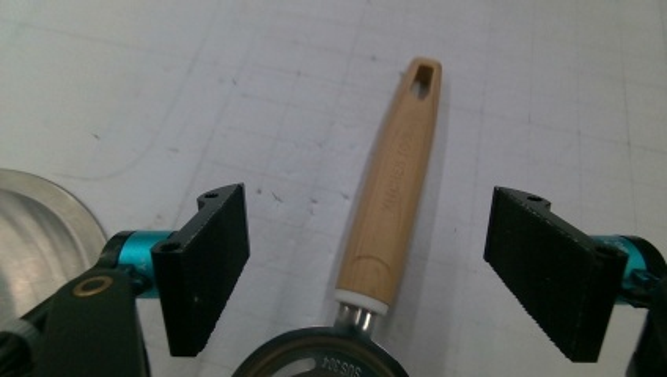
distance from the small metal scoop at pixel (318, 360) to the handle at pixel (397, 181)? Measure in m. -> 0.07
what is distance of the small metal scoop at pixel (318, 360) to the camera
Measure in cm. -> 12
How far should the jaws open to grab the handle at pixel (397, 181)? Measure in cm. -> 2
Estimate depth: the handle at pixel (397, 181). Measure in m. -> 0.14
